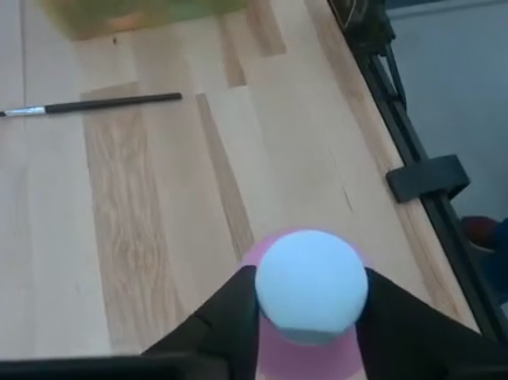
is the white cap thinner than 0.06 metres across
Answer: yep
